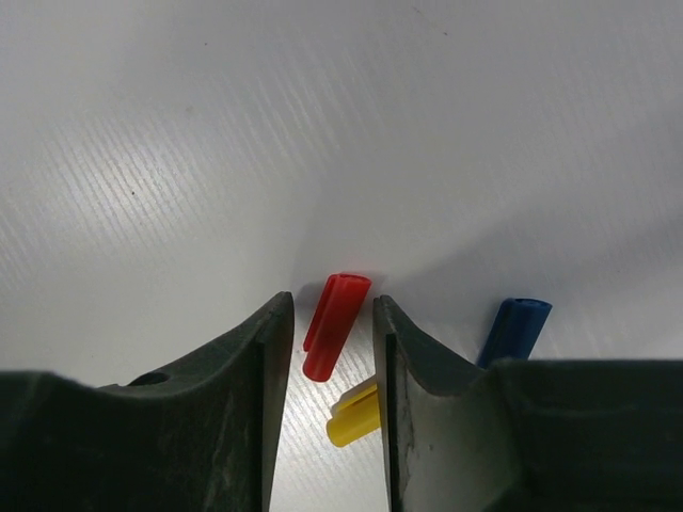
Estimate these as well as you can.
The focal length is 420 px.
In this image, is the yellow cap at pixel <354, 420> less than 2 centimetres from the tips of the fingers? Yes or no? no
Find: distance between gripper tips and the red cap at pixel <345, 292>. 0.007 metres
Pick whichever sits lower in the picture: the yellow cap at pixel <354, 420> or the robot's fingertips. the yellow cap at pixel <354, 420>
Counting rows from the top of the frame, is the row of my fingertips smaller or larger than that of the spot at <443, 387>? smaller
